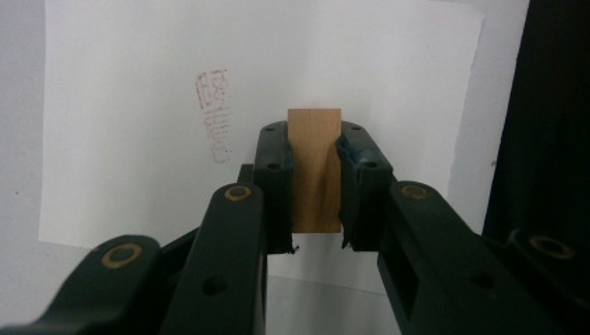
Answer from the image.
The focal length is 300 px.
<question>What is the distance between the camera and the wooden stamp block seen at <316, 168>?
a: 32.7 cm
b: 60.7 cm
c: 17.6 cm
d: 9.5 cm</question>
<answer>d</answer>
<question>For this image, is the camera closer to the surface at <118, 254> or not, when compared with the surface at <147, 18>?
a: Yes
b: No</question>
<answer>a</answer>
<question>Could you estimate how far the surface at <463, 94> is from the camera?
a: 10.2 cm
b: 6.2 cm</question>
<answer>a</answer>
